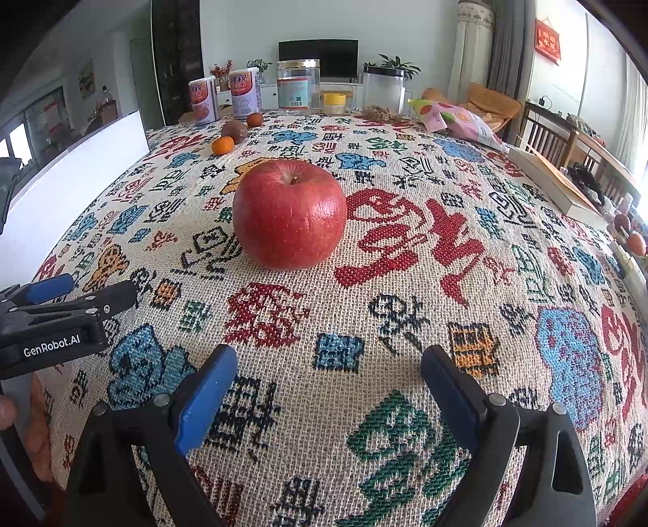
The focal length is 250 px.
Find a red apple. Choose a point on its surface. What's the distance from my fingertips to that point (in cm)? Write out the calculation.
Where the fingertips would meet: pixel (330, 347), depth ~ 12.9 cm
Red apple: pixel (288, 209), depth ~ 11.3 cm
Forward = object depth - fingertip depth = 11.3 - 12.9 = -1.6 cm
Right of the fingertips ~ -1.9 cm
Down from the fingertips ~ -6.9 cm
Distance = sqrt(forward**2 + right**2 + down**2) = sqrt((-1.6)**2 + (-1.9)**2 + (-6.9)**2) = 7.3 cm
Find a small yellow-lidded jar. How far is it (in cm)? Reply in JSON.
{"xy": [334, 103], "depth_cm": 40.0}
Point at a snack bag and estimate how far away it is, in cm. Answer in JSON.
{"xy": [437, 116], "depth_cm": 34.4}
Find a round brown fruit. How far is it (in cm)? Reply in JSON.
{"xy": [235, 129], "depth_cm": 28.3}
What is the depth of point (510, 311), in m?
0.129
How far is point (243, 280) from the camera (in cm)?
14.5
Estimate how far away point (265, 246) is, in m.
0.122
